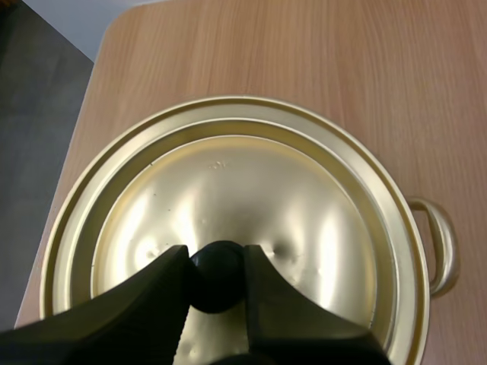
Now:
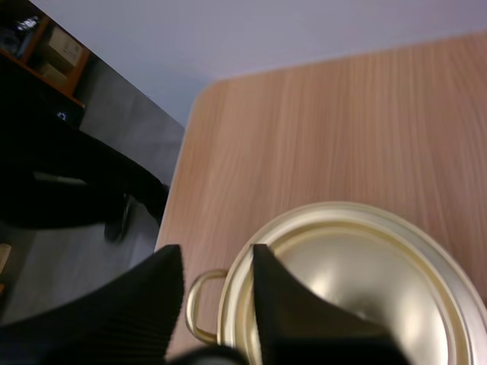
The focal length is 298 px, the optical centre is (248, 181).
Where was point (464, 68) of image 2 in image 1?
out of view
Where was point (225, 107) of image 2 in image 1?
[141, 33]
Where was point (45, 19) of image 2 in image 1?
out of view
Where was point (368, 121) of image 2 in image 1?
[284, 42]
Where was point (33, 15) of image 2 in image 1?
out of view
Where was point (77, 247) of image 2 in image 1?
out of view
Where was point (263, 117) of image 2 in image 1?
[181, 42]
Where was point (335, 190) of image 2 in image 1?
hidden
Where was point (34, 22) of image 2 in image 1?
out of view
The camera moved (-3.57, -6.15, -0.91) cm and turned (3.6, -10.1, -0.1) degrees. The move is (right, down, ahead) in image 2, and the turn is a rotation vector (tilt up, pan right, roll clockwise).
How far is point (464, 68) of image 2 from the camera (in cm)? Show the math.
Same point in image 1: out of view, so can't triangulate
Estimated depth ≈ 29.2 cm
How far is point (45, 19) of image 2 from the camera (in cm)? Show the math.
Same point in image 1: out of view, so can't triangulate
Estimated depth ≈ 189.7 cm
